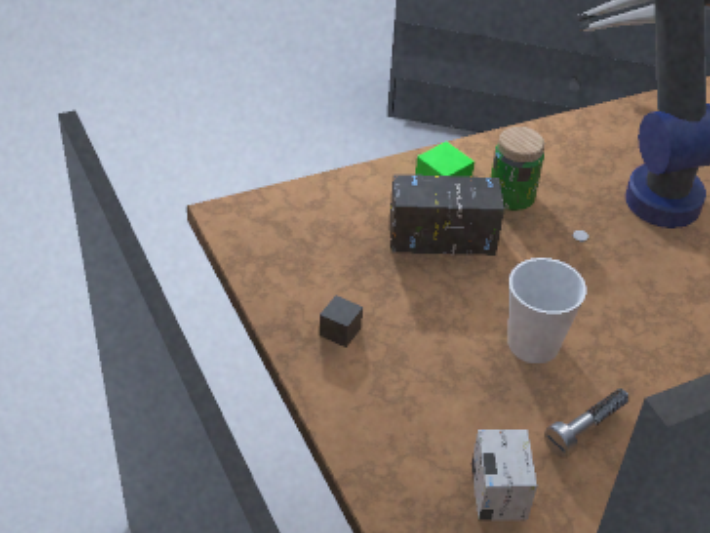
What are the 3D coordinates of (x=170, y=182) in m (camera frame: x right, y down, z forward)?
(-0.394, -0.180, 2.512)

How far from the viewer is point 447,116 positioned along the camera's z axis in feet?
8.76

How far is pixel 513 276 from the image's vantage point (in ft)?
4.19

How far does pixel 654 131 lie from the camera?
4.693ft

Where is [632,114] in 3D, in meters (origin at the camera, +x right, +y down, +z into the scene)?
(0.410, -0.225, 1.668)

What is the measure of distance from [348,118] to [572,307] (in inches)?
60.68

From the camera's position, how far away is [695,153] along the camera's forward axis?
4.643ft

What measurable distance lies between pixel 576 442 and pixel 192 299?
1.21 m

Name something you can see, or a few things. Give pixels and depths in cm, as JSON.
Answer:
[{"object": "jar", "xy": [517, 166], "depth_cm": 144.2}, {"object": "bolt", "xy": [582, 424], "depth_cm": 121.3}]

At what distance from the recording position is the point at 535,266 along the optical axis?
4.253 feet

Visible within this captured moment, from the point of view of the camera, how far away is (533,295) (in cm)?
132.2

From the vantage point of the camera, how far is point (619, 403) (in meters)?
1.24

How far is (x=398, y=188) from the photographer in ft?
4.59

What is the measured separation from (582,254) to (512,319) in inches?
8.34
